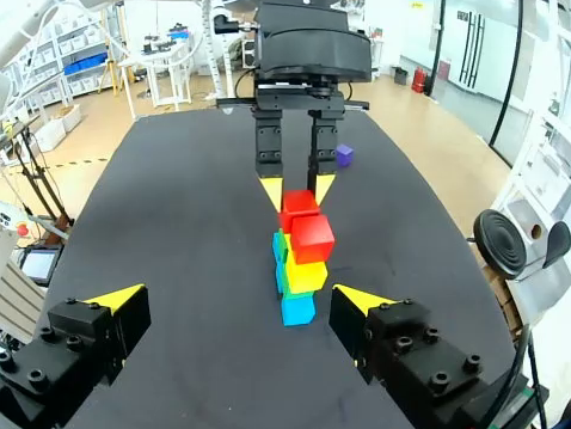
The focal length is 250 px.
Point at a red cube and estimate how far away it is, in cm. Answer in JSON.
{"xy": [311, 233], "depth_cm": 20.3}
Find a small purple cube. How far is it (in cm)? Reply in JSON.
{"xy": [343, 149], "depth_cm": 46.5}
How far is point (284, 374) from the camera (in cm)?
21.2
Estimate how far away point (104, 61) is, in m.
3.31
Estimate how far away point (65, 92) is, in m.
3.19
